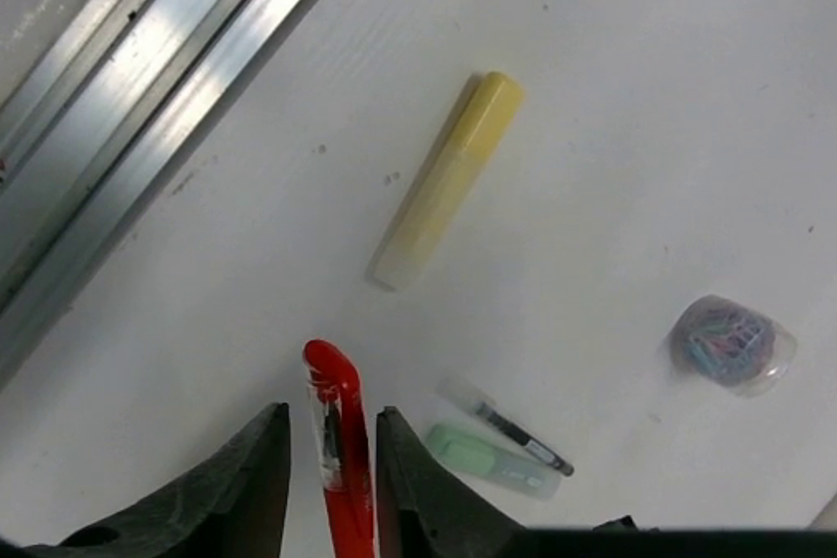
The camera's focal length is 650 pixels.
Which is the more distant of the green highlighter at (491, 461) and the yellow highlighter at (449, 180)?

The green highlighter, by depth.

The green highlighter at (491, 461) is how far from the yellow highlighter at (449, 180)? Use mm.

Best guess: 182 millimetres.

